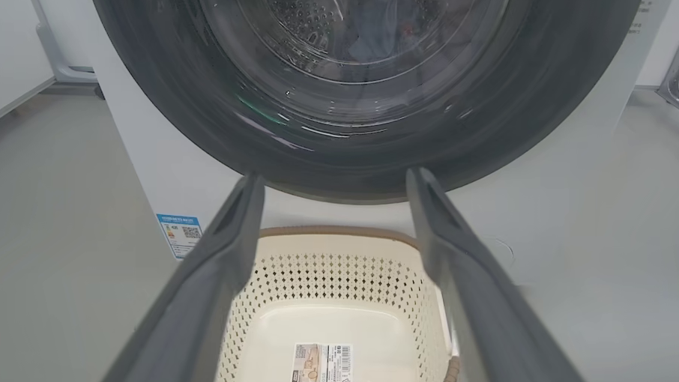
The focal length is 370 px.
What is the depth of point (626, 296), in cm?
59.2
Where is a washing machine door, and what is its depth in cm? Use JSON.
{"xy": [147, 37], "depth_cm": 39.2}
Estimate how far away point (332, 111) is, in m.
0.452
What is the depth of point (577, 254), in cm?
66.6
